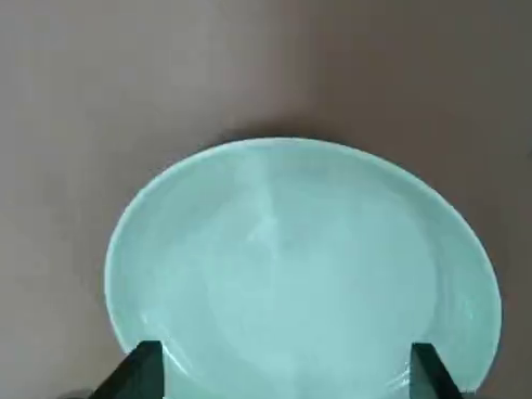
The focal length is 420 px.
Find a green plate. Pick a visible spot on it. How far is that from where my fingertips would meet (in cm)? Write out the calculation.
Where the fingertips would meet: at (289, 348), depth ≈ 15.6 cm
Green plate: at (301, 293), depth ≈ 22.5 cm
Ahead = object depth − fingertip depth = 22.5 − 15.6 = 6.9 cm
Right of the fingertips ≈ 0.3 cm
Down from the fingertips ≈ -0.7 cm
Total distance = √(ahead² + right² + down²) = √(6.9² + 0.3² + (-0.7)²) = 6.9 cm
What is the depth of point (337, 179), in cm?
19.2
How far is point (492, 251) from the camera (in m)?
0.210
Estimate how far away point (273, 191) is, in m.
0.199
